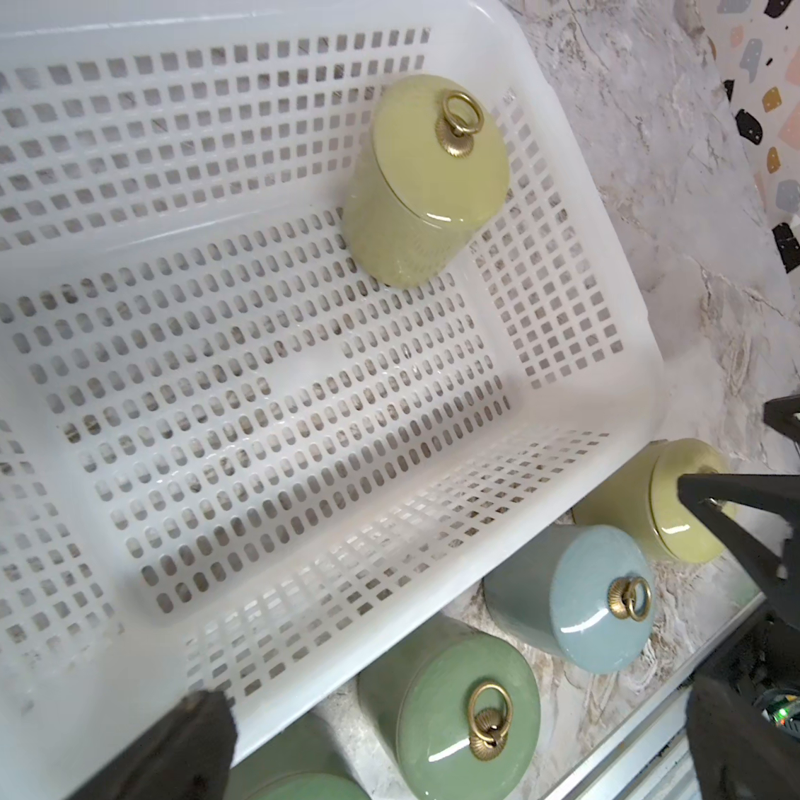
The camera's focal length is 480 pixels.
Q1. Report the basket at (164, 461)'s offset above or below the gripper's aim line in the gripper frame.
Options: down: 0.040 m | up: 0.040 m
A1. down: 0.040 m

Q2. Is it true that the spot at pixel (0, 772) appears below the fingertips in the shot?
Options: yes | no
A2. yes

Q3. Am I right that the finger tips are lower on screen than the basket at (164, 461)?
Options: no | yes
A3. yes

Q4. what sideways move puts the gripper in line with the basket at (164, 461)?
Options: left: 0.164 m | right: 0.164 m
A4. left: 0.164 m

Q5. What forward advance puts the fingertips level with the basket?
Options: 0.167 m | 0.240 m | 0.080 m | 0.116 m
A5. 0.167 m

